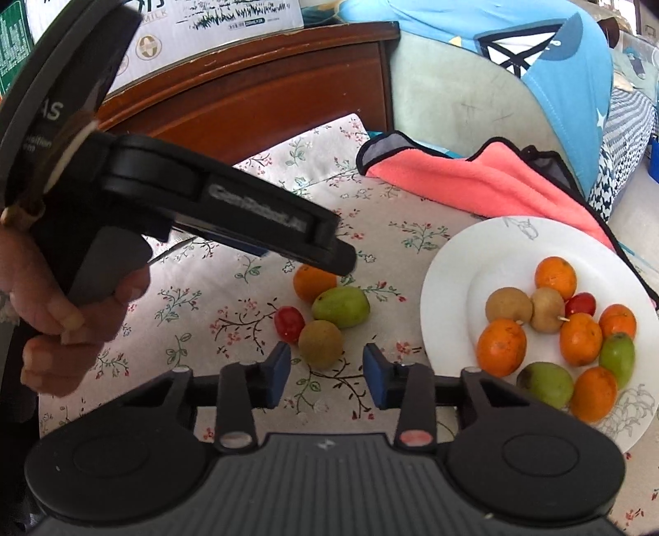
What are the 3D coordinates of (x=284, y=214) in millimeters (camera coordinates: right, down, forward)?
(-13, -21, 99)

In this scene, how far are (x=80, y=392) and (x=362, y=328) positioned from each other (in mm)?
244

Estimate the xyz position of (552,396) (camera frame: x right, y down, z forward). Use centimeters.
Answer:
(11.6, 6.1, 11.6)

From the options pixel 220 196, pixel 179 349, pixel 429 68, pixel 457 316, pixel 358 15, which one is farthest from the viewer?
pixel 358 15

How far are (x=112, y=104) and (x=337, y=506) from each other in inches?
13.41

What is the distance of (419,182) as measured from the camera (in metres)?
0.286

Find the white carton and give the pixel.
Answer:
[214,20]

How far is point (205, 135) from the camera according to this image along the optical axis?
30.0 centimetres

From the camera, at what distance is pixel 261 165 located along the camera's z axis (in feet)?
1.087

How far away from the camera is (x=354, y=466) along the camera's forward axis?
4.9cm

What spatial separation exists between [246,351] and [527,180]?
0.928 feet

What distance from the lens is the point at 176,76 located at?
23.2cm

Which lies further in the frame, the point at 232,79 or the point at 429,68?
the point at 429,68

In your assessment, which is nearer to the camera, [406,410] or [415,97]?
[406,410]

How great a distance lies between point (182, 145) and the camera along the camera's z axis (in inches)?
11.51

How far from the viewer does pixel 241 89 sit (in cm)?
29.0

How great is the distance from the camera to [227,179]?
0.278 feet

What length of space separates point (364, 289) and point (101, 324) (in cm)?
16.8
